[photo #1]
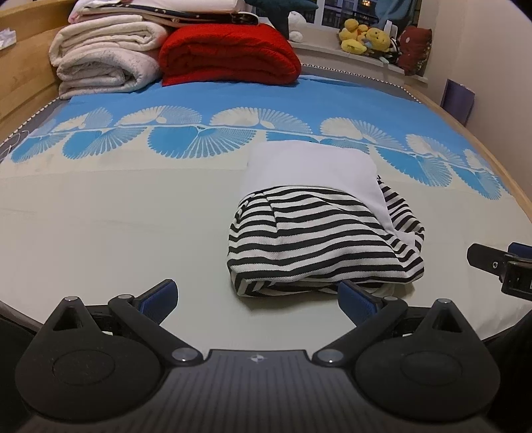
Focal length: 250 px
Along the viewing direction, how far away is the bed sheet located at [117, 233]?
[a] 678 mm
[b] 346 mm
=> b
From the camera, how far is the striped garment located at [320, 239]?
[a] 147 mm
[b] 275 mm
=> b
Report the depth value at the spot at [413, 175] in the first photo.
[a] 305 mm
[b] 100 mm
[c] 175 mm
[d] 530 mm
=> d
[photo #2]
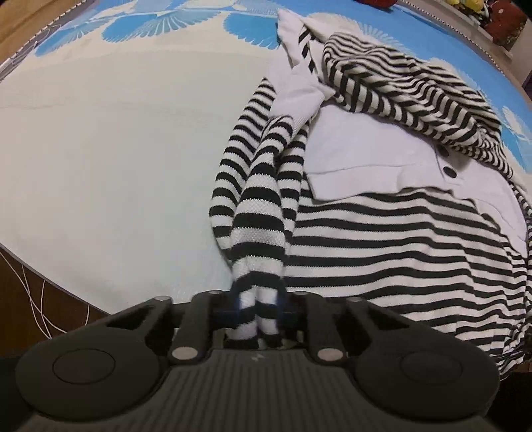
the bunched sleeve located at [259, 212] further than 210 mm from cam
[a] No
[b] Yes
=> a
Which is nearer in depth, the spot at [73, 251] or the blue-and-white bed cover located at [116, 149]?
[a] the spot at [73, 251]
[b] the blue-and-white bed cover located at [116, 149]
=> a
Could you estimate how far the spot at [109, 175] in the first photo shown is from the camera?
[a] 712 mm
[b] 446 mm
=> b
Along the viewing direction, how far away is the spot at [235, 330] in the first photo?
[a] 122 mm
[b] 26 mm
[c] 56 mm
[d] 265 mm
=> d
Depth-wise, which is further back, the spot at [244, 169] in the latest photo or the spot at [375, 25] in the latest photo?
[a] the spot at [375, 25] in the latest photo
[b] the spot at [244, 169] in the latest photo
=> a
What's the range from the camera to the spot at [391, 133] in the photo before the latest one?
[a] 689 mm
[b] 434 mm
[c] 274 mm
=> a
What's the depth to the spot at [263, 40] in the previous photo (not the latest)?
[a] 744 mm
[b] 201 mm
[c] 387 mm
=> a
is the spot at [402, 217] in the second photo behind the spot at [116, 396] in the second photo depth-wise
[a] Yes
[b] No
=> a
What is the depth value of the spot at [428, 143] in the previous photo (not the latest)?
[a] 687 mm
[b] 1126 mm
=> a
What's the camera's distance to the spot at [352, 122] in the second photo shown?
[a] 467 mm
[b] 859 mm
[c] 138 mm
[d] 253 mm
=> d
